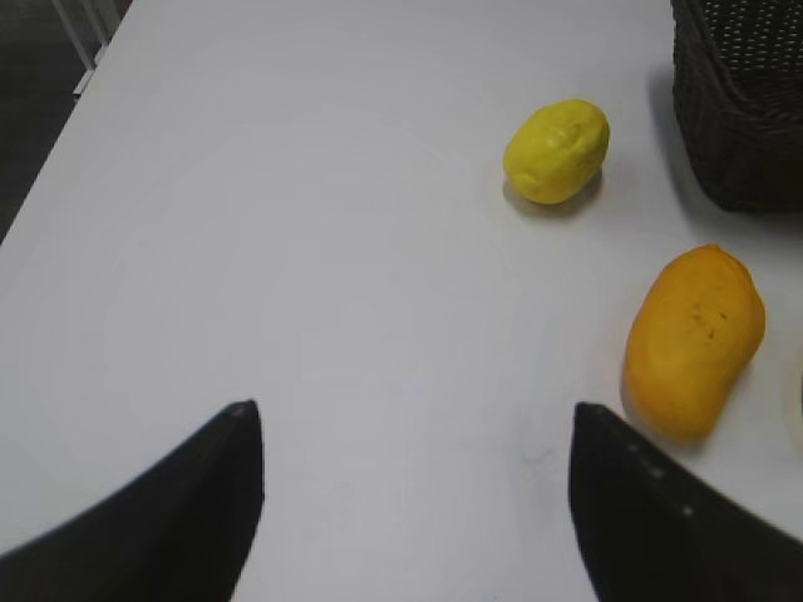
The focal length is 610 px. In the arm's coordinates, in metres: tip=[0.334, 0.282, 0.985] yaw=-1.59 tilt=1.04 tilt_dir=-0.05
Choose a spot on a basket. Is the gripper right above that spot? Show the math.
Basket: pixel (740, 113)
Where the gripper would land: below the picture
Error right in the picture ≈ 0.200 m
Error up in the picture ≈ 0.263 m
Picture right, in the arm's axes = (cos(yaw), sin(yaw)) = (cos(-1.59), sin(-1.59)) = (-0.019, -1.000)
Picture up, in the arm's axes = (-sin(yaw), cos(yaw)) = (1.000, -0.019)
Move = error right · picture right + error up · picture up = 0.200 · (-0.019, -1.000) + 0.263 · (1.000, -0.019) = (0.259, -0.205) m
Goal = tip + move = (0.334, 0.282) + (0.259, -0.205) = (0.593, 0.077) m
Length of the move = √(0.259² + (-0.205)²) = 0.330 m
Lined up (within 0.02 m)? 0.330 ≥ 0.02, so no
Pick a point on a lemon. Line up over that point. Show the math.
Lemon: pixel (558, 151)
Where the gripper would land: below the picture
Error right in the picture ≈ 0.105 m
Error up in the picture ≈ 0.277 m
Picture right, in the arm's axes = (cos(yaw), sin(yaw)) = (cos(-1.59), sin(-1.59)) = (-0.019, -1.000)
Picture up, in the arm's axes = (-sin(yaw), cos(yaw)) = (1.000, -0.019)
Move = error right · picture right + error up · picture up = 0.105 · (-0.019, -1.000) + 0.277 · (1.000, -0.019) = (0.275, -0.110) m
Goal = tip + move = (0.334, 0.282) + (0.275, -0.110) = (0.609, 0.172) m
Length of the move = √(0.275² + (-0.110)²) = 0.296 m
Lined up to begin with (within 0.02 m)? 0.296 ≥ 0.02, so no
